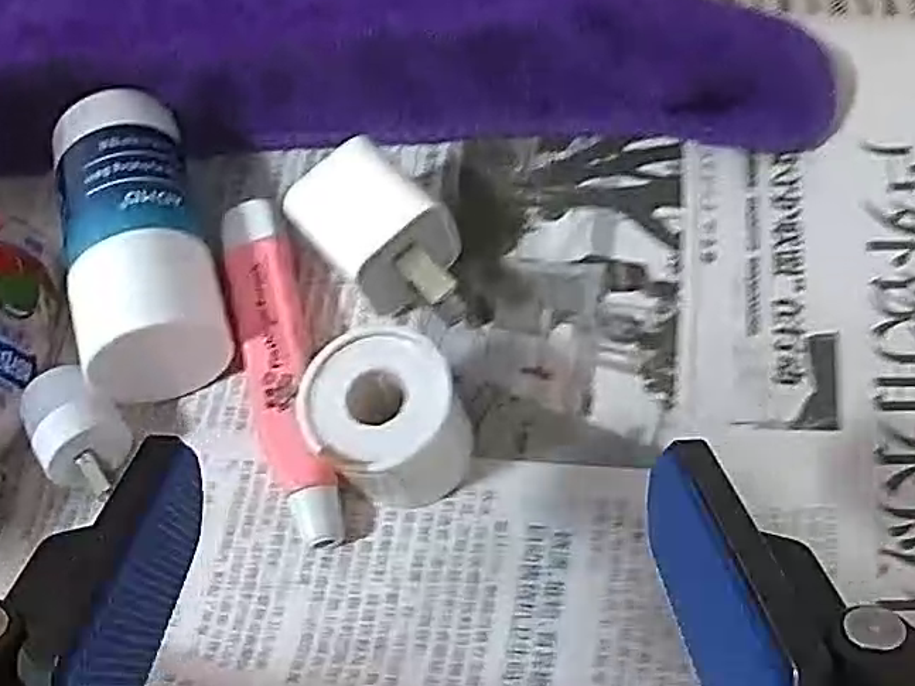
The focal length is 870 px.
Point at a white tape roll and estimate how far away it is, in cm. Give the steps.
Pixel: (388, 409)
Edge pixels: (315, 445), (458, 392)
Apparent size = √((458 − 315)² + (445 − 392)²) = 153 px
Actual size ≈ 2.9 cm
Distance from the camera = focal length × actual size ÷ apparent size = 870 × 2.9 ÷ 153 = 16.5 cm
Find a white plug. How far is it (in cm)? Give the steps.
Pixel: (374, 218)
Edge pixels: (310, 169), (449, 291)
Apparent size = √((449 − 310)² + (291 − 169)²) = 185 px
Actual size ≈ 4.3 cm
Distance from the camera = focal length × actual size ÷ apparent size = 870 × 4.3 ÷ 185 = 20.2 cm
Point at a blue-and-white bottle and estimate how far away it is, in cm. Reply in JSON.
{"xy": [133, 246], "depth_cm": 18.9}
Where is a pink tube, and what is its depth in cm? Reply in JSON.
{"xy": [275, 345], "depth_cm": 19.4}
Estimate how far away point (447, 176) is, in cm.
22.0
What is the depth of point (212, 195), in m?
0.23
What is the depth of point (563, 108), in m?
0.21
